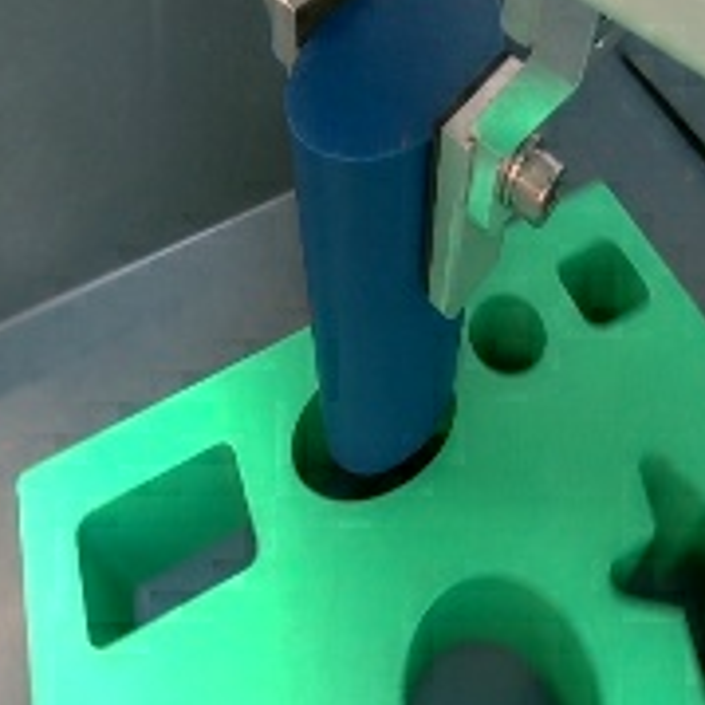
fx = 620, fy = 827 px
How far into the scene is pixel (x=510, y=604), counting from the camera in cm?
19.0

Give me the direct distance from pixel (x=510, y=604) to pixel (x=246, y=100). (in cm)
20.7

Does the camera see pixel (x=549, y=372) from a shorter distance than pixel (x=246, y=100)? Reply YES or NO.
YES

